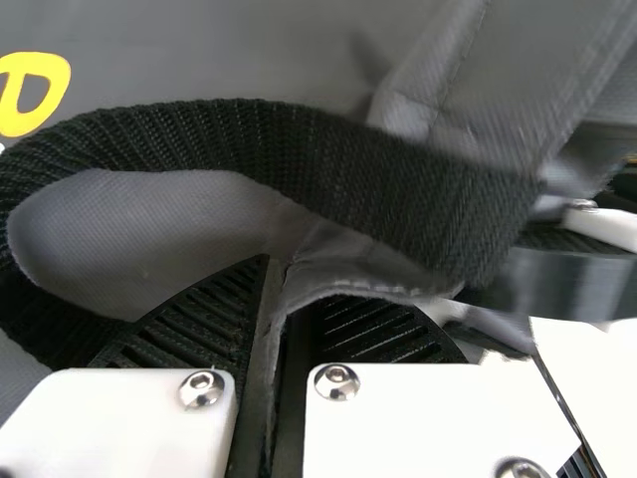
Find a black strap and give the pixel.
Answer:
[299, 149]

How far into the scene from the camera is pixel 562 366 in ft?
1.675

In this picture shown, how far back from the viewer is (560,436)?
463 millimetres

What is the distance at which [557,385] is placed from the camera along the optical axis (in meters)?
0.495

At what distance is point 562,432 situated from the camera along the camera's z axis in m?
0.468

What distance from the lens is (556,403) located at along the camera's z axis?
0.483 m

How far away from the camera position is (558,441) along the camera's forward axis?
1.503ft
